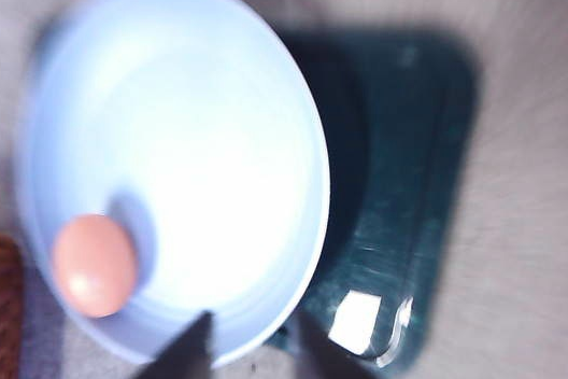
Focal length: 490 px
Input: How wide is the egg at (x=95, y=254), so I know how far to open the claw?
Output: 44mm
